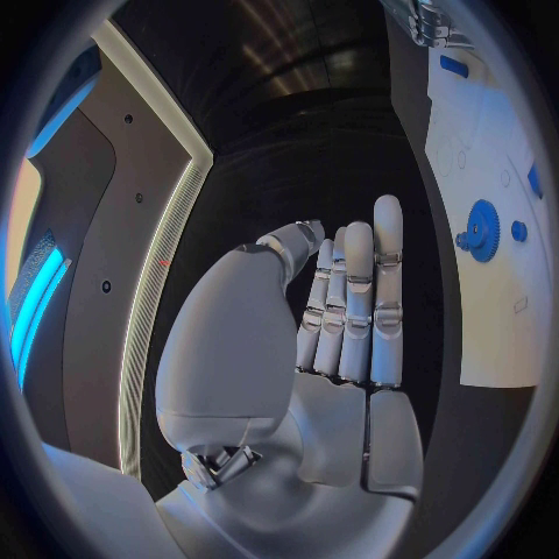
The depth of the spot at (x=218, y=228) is 985 mm.
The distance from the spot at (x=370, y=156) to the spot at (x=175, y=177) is 1724 mm.
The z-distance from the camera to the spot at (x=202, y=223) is 1115 mm.
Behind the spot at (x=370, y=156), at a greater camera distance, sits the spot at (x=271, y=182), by 249 mm.
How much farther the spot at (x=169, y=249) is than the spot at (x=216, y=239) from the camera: 244 mm.
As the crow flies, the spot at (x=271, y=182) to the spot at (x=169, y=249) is 1043 mm.
